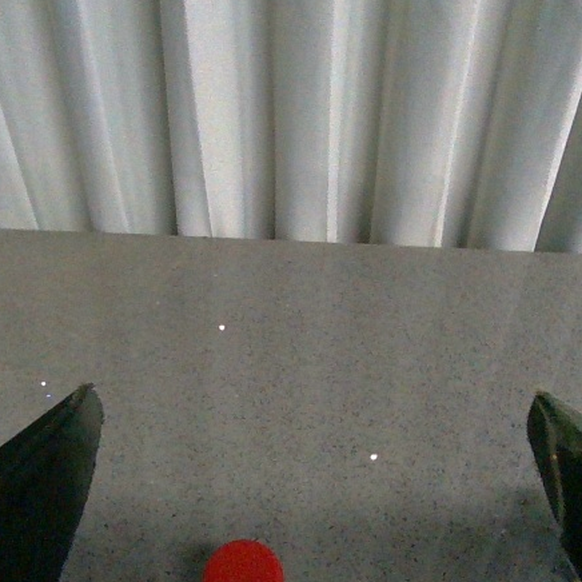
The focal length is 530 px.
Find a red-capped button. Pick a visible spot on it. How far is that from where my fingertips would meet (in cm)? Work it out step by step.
Where the fingertips would meet: pixel (307, 405), depth: about 10.2 cm
Red-capped button: pixel (242, 575), depth: about 24.8 cm
Ahead = object depth - fingertip depth = 24.8 - 10.2 = 14.6 cm
Right of the fingertips: about -1.8 cm
Down from the fingertips: about 11.1 cm
Straight-line distance = sqrt(ahead^2 + right^2 + down^2) = sqrt(14.6^2 + (-1.8)^2 + 11.1^2) = 18.4 cm
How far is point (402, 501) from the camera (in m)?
0.357
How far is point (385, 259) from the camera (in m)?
0.665
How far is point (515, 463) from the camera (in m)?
0.386
